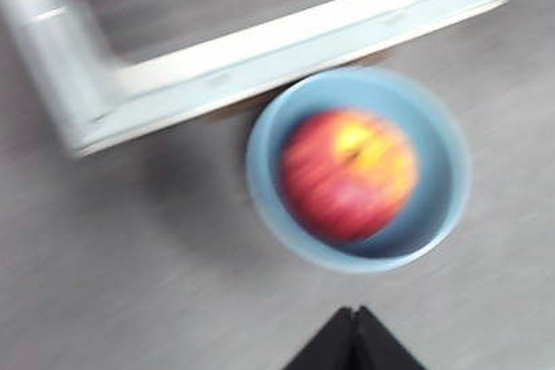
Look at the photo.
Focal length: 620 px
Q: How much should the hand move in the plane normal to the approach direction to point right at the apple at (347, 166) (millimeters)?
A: It's 3 mm to the left and 27 mm down in the gripper's frame.
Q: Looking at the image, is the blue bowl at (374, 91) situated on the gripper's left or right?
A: Right.
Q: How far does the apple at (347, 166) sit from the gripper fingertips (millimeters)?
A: Close to 205 mm.
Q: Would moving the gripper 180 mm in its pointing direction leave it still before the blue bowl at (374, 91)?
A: yes
